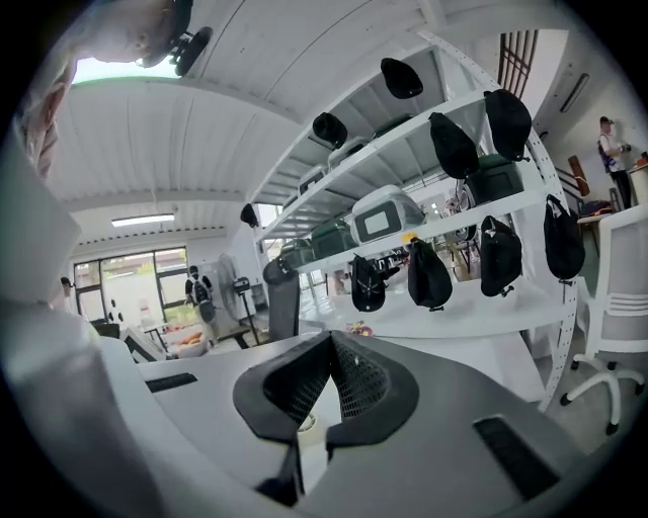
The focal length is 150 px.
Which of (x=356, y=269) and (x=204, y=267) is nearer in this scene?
(x=356, y=269)

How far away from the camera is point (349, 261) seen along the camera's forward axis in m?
0.737

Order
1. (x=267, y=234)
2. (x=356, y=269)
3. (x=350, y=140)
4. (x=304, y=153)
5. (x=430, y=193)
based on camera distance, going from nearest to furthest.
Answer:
1. (x=356, y=269)
2. (x=350, y=140)
3. (x=304, y=153)
4. (x=267, y=234)
5. (x=430, y=193)

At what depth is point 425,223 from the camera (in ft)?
2.122

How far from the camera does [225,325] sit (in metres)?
3.040

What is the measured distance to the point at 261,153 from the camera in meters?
1.944

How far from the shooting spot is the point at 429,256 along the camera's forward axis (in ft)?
1.550

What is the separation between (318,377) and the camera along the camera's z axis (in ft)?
0.285

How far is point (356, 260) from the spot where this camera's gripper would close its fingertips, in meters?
0.578

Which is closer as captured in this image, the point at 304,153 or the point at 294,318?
the point at 294,318

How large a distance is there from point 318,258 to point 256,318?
137.69 inches

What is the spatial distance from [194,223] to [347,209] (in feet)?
13.231

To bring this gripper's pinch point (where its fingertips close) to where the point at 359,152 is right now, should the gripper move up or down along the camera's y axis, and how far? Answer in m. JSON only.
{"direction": "up", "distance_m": 0.532}

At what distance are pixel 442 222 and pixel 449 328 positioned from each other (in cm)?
40.4

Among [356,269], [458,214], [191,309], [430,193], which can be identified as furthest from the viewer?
[430,193]

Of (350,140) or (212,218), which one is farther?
(212,218)

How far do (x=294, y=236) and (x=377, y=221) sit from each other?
1171 millimetres

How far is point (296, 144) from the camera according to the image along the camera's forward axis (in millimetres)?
887

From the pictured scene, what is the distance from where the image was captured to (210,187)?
2.229 metres

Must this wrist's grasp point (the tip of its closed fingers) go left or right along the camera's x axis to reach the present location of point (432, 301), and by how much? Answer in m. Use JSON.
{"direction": "right", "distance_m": 0.354}

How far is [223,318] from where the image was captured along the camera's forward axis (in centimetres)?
304.9

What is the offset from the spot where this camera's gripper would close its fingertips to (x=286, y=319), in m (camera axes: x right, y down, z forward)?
(-0.261, 0.323, 0.772)

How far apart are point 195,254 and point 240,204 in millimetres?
1952

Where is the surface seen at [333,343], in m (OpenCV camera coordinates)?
(0.003, 0.059, 0.097)

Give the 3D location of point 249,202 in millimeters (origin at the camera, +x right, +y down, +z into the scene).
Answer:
(-840, -575, 1444)

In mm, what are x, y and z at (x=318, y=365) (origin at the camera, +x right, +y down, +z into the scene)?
(-8, 71, 88)

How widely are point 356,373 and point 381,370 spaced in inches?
0.86
